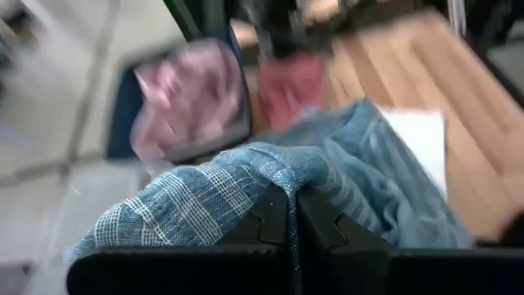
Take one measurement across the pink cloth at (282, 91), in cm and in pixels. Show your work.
Real size ≈ 14.2 cm
Edge pixels: (259, 91), (320, 91)
Size in the image = 320 - 259 = 61 px
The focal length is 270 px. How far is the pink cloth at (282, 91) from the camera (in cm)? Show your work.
Depth = focal length * real size / size in the image = 270 * 14.2 / 61 = 62.9 cm
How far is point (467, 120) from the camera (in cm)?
48.4
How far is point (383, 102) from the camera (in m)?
0.55
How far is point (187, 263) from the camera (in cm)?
3.5
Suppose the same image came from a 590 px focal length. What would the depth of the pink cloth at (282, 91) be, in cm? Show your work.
Depth = focal length * real size / size in the image = 590 * 14.2 / 61 = 137.3 cm
